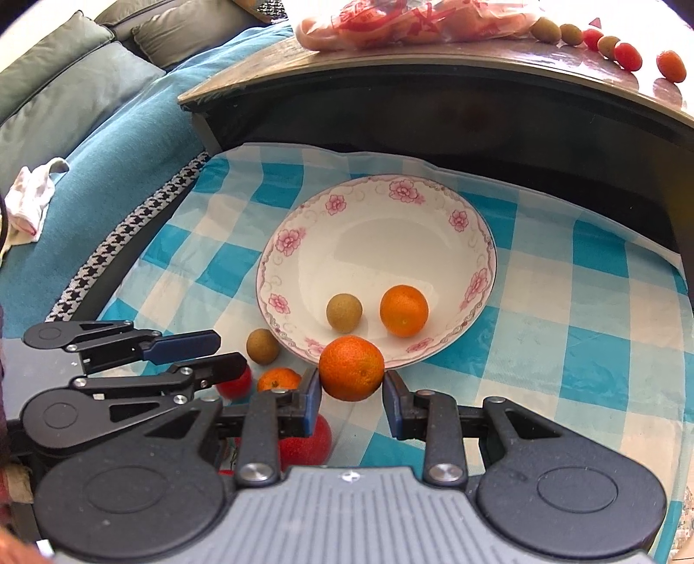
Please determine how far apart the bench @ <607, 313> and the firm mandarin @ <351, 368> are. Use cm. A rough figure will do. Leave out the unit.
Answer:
21
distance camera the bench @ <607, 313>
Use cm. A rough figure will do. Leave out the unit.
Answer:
19
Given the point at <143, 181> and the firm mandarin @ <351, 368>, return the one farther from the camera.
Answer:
point at <143, 181>
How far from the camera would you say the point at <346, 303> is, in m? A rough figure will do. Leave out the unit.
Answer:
0.23
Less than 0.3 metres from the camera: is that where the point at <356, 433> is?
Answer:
yes
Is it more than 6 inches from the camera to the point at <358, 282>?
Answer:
yes
